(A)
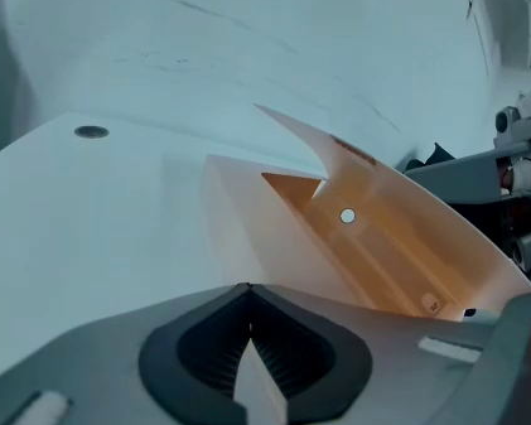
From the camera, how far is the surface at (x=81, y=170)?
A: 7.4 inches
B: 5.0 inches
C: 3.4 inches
A
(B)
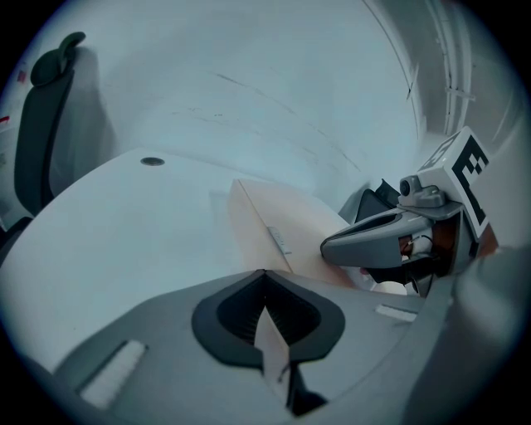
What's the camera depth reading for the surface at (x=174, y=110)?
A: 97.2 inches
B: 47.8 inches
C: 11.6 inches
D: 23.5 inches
C
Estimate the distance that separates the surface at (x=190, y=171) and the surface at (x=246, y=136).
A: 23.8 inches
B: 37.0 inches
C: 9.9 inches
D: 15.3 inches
C
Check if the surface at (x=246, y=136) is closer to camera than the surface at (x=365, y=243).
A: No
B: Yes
A
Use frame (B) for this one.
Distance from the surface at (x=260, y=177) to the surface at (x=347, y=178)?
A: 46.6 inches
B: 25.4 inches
B
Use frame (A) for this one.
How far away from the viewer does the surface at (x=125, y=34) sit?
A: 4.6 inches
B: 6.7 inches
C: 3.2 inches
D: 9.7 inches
D
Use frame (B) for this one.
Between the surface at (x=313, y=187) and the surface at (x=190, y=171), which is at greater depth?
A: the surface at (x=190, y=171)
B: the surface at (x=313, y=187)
B
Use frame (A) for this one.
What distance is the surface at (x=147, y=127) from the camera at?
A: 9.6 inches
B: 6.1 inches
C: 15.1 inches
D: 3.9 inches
C
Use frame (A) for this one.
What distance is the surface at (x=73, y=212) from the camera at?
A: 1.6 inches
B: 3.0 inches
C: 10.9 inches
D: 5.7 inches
D
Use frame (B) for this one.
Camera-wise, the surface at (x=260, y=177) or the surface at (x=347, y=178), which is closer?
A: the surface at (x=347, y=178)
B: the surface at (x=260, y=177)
B
